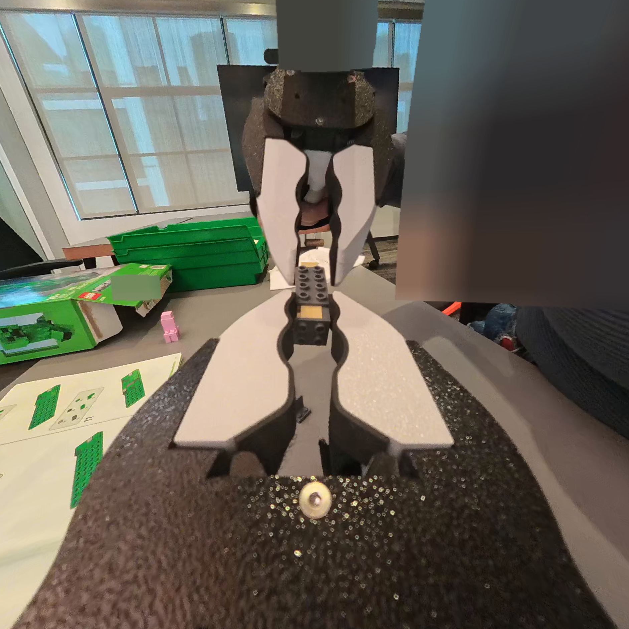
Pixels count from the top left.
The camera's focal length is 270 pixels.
The z-distance from the camera to the point at 266,388 is 0.077 meters.
Relative to the camera, the point at 172,477 sits at a depth of 0.056 meters.
The distance from the camera to the point at 429,502 is 0.050 meters.
